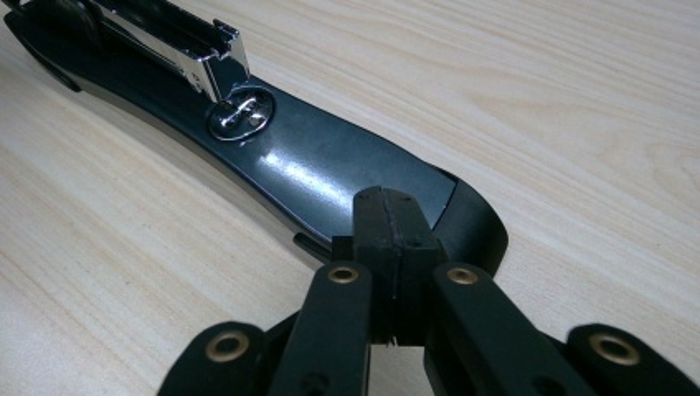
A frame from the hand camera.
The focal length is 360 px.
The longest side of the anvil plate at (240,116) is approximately 2.7 centimetres.
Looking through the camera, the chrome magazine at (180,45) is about 12.2 centimetres away.
